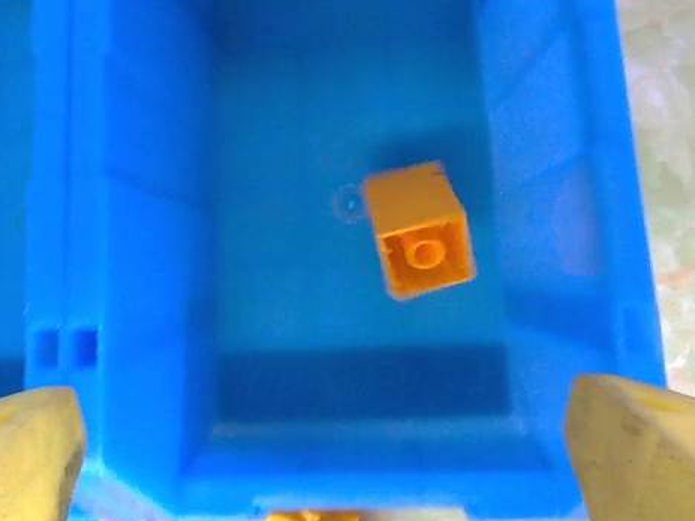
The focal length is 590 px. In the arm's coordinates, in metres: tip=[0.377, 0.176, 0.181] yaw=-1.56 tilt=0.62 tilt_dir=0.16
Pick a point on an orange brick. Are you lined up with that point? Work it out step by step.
Orange brick: at (421, 232)
Where the gripper would land if lowered vertically: (364, 330)
Gap right in the picture ~ 0.024 m
Gap up in the picture ~ 0.038 m
Picture right, in the arm's axes = (cos(yaw), sin(yaw)) = (cos(-1.56), sin(-1.56)) = (0.011, -1.000)
Picture up, in the arm's axes = (-sin(yaw), cos(yaw)) = (1.000, 0.011)
Move = gap right * picture right + gap up * picture up = 0.024 * (0.011, -1.000) + 0.038 * (1.000, 0.011) = (0.038, -0.024) m
Target = tip + move = (0.377, 0.176) + (0.038, -0.024) = (0.415, 0.152) m
Length of the move = sqrt(0.038**2 + (-0.024)**2) = 0.045 m
Lined up (within 0.02 m)? 0.045 >= 0.02, so no
